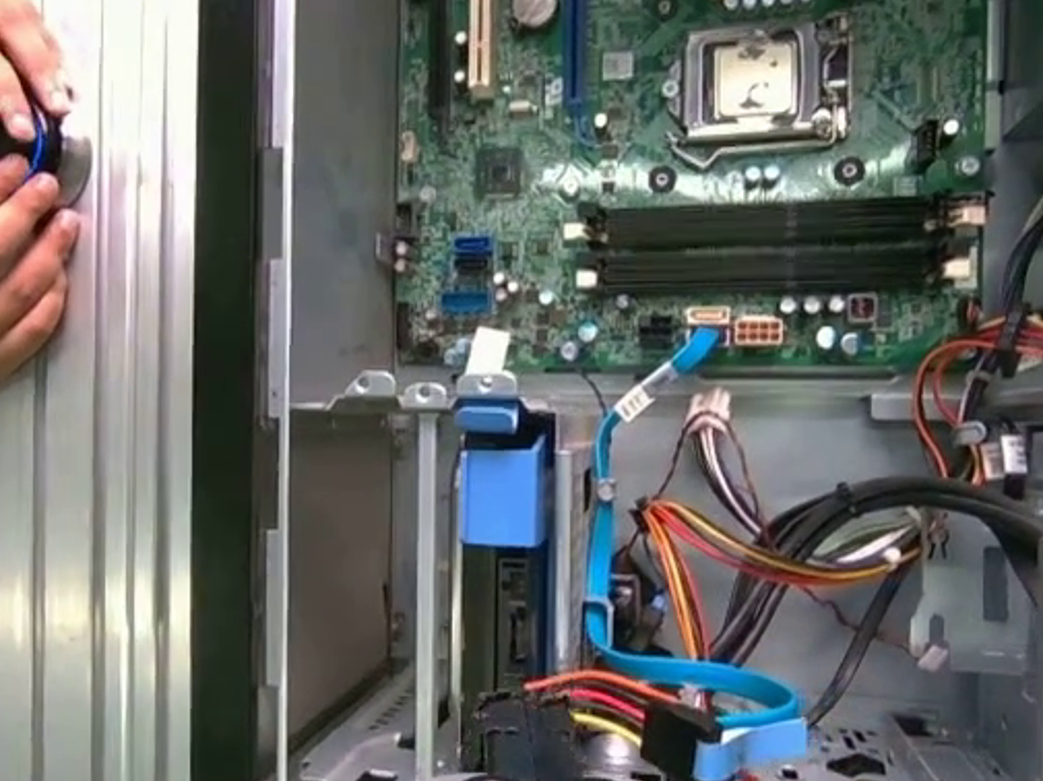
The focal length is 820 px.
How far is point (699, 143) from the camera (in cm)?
34.9
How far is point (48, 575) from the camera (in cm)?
45.2
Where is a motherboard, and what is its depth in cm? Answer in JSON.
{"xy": [680, 122], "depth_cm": 35.0}
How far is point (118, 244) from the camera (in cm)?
44.3
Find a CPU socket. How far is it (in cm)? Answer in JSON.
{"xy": [752, 89], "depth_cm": 34.0}
